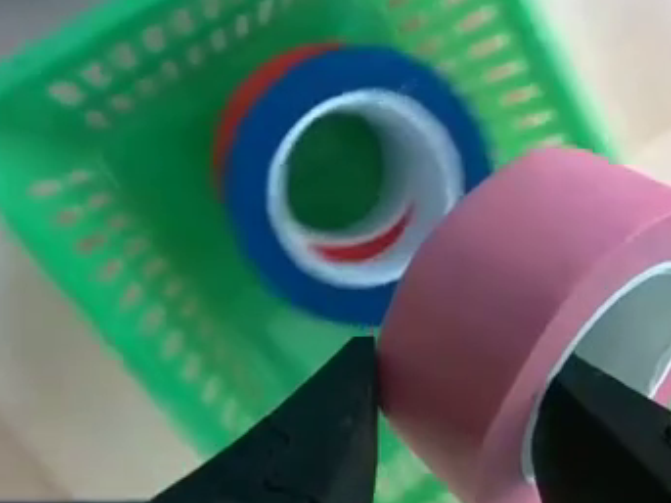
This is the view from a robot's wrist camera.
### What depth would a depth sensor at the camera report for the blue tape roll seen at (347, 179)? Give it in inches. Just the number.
7.4

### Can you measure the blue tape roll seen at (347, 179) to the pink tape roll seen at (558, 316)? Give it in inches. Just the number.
4.6

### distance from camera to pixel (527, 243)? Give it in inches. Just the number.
3.2

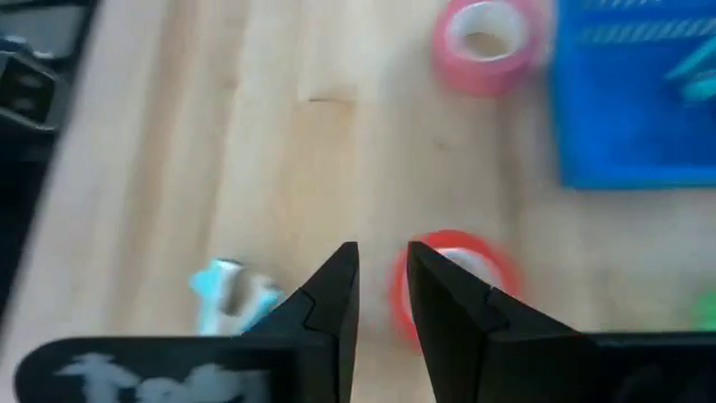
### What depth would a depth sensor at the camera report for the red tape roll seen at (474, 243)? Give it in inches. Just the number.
7.4

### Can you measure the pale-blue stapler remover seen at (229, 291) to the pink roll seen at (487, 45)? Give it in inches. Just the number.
8.9

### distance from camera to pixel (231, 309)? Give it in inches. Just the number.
8.1

